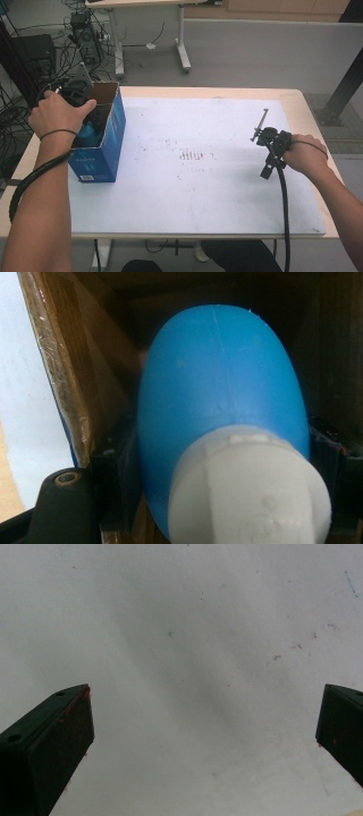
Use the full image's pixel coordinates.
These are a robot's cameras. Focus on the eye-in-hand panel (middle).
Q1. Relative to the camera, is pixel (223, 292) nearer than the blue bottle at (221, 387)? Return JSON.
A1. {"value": false}

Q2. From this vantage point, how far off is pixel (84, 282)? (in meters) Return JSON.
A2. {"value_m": 0.110}

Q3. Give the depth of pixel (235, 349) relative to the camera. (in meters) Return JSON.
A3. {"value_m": 0.079}

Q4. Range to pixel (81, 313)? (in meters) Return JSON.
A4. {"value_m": 0.097}

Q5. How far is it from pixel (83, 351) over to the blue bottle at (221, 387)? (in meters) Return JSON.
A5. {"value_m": 0.050}

